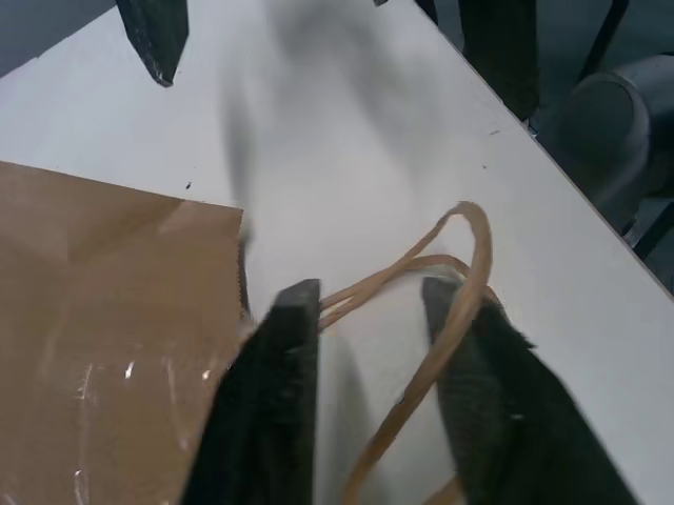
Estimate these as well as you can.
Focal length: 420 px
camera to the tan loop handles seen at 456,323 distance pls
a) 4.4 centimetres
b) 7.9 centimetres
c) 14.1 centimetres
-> b
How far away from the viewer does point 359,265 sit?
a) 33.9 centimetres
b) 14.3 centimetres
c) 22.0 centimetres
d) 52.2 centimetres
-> b
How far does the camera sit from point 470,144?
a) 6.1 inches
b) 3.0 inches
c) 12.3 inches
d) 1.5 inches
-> a
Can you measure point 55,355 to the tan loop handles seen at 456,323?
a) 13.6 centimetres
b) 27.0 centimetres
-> a
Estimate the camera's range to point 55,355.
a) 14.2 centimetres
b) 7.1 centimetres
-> a
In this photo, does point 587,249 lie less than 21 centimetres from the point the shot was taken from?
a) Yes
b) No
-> a
